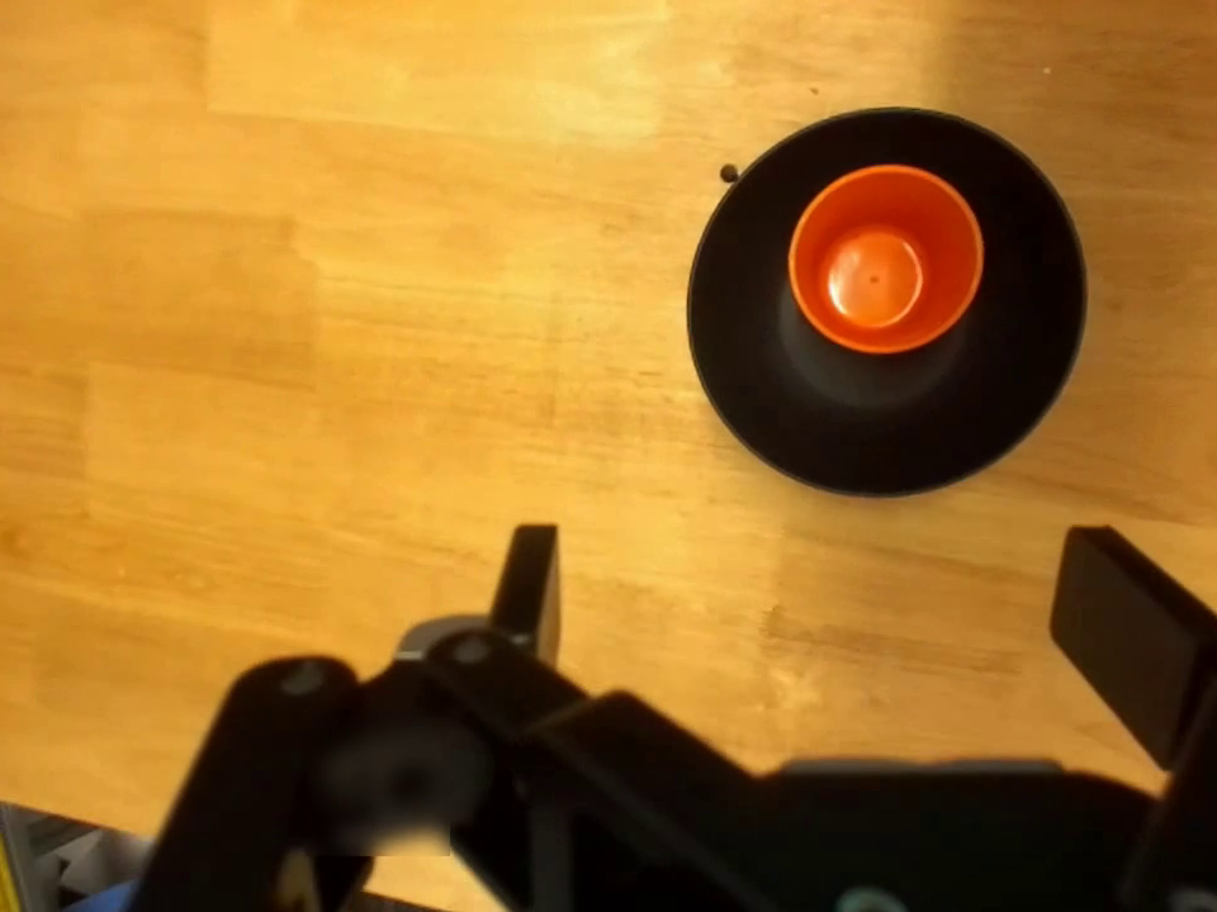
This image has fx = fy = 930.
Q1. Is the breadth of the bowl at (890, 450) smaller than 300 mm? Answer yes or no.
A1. yes

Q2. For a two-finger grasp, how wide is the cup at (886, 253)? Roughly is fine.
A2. My estimate is 88 mm.

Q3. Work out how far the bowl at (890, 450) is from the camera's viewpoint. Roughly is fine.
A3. Looks like 460 mm.

